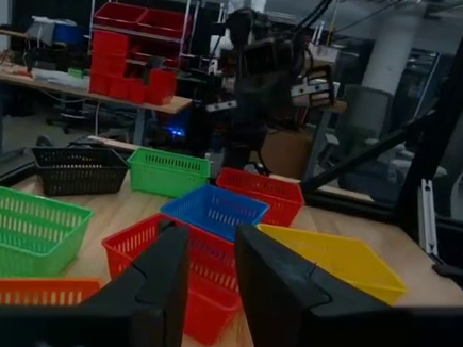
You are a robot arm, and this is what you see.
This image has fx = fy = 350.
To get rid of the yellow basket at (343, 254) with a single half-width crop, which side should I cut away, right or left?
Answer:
right
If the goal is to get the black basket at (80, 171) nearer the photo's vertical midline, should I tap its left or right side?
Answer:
left
